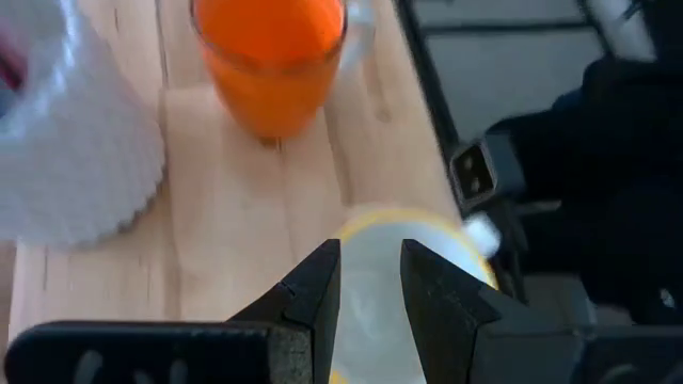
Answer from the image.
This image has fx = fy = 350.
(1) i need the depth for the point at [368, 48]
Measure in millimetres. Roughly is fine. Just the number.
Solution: 321
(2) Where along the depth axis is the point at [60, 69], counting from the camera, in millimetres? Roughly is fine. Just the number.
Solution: 140
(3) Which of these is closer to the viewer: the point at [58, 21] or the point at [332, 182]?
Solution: point at [58, 21]
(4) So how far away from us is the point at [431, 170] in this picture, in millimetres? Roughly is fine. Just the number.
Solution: 296
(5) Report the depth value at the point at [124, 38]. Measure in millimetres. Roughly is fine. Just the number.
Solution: 290
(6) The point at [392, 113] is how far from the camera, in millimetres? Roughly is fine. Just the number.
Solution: 308
